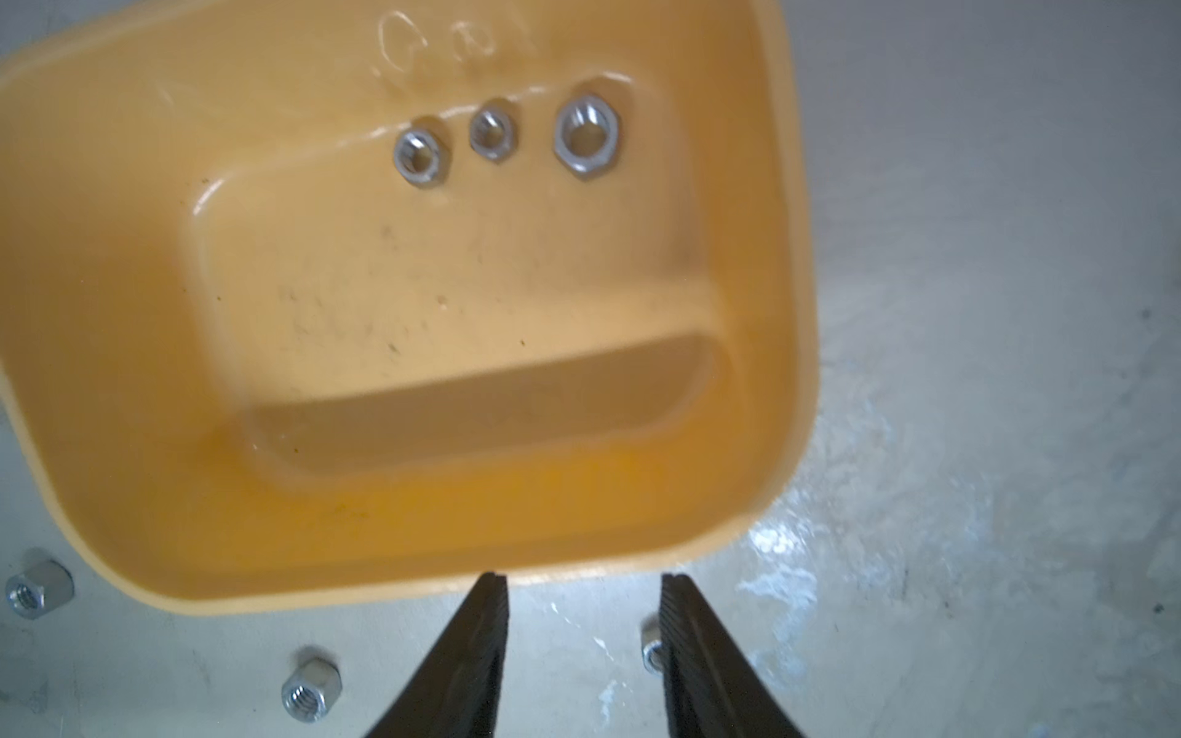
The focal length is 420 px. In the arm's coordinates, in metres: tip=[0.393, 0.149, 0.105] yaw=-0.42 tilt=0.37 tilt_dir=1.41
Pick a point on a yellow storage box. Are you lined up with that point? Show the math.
Yellow storage box: at (97, 319)
Going straight down, the gripper lands at: (596, 527)
Error right in the picture ≈ -0.187 m
Error up in the picture ≈ 0.058 m
Picture right, in the arm's axes = (cos(yaw), sin(yaw)) = (cos(-0.42), sin(-0.42)) = (0.913, -0.408)
Picture up, in the arm's axes = (-sin(yaw), cos(yaw)) = (0.408, 0.913)
Move = error right · picture right + error up · picture up = -0.187 · (0.913, -0.408) + 0.058 · (0.408, 0.913) = (-0.147, 0.129) m
Goal = tip + move = (0.393, 0.149) + (-0.147, 0.129) = (0.246, 0.278) m
Distance to move = √((-0.147)² + 0.129²) = 0.196 m
Lined up (within 0.02 m)? 0.196 ≥ 0.02, so no
